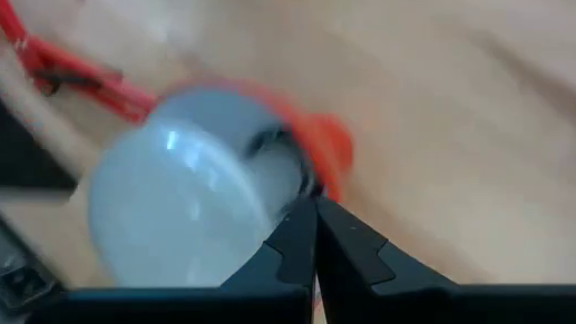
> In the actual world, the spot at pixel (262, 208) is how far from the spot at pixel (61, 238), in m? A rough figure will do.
around 0.38 metres
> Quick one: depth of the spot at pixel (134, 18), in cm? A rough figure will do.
around 34 centimetres
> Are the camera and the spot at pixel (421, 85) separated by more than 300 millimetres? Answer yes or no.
no
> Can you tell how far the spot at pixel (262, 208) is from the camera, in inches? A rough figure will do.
around 5 inches
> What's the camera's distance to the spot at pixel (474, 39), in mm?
around 241 millimetres
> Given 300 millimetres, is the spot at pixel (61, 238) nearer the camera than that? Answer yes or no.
no
